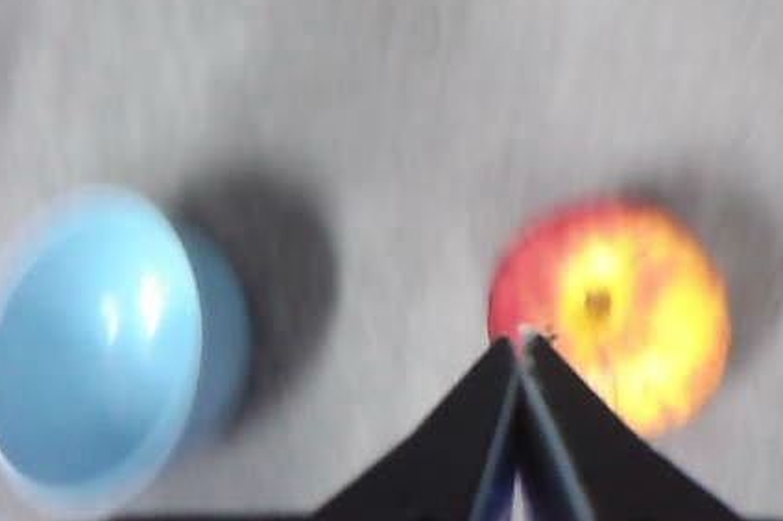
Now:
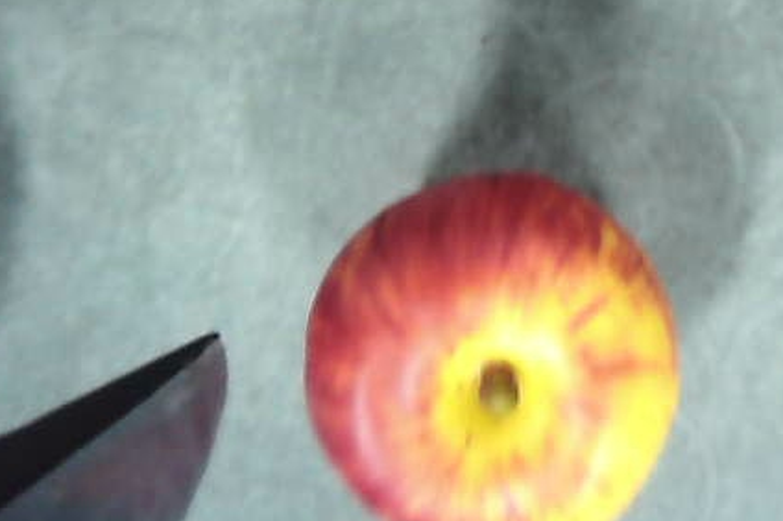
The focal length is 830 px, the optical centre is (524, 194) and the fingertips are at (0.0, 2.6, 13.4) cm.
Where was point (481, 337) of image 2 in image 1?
[581, 266]
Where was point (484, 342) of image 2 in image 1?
[584, 269]
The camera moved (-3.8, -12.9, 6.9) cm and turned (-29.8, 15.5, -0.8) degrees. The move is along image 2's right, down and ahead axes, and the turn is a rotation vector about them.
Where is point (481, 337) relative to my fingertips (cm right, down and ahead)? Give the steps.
Match in image 1: (581, 266)
Lens distortion: small
With the camera's turn undone = (581, 266) rotated by (29.8, -15.5, 0.8) degrees = (345, -197)
Disparity in y = -197 - 337 = -534 px
Pixels from centre = -197 - 194 = -391 px
Depth = (focal length * move down - pixels from centre * move ahead) / disparity = (830 * (-12.9) - (-391) * 6.9) / (-534) = (-10707 - (-2697.9)) / (-534) = -8009.1 / (-534) = 15.0 cm
Right of the camera = (x - centre x) * depth / focal length = (481 - 524) * 15.0 / 830 = -0.8 cm
Down from the camera = (y - centre y) * depth / focal length = (337 - 194) * 15.0 / 830 = 2.6 cm
Offset = (right, down, depth) - fingertips = (-0.8, 2.6, 15.0) - (0.0, 2.6, 13.4) = (-0.8, 0.0, 1.6) cm
Would the fingertips close on that exact spot? no
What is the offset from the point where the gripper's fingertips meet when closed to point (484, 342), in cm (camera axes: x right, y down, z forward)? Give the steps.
Match in image 1: (584, 269)
Lens distortion: small
With the camera's turn undone = (584, 269) rotated by (29.8, -15.5, 0.8) degrees = (349, -193)
Disparity in y = -193 - 342 = -535 px
Pixels from centre = -193 - 194 = -387 px
Depth = (focal length * move down - pixels from centre * move ahead) / disparity = (830 * (-12.9) - (-387) * 6.9) / (-535) = (-10707 - (-2670.3)) / (-535) = -8036.7 / (-535) = 15.0 cm
Right of the camera = (x - centre x) * depth / focal length = (484 - 524) * 15.0 / 830 = -0.7 cm
Down from the camera = (y - centre y) * depth / focal length = (342 - 194) * 15.0 / 830 = 2.7 cm
Offset = (right, down, depth) - fingertips = (-0.7, 2.7, 15.0) - (0.0, 2.6, 13.4) = (-0.7, 0.1, 1.6) cm
Would the fingertips close on that exact spot? maybe
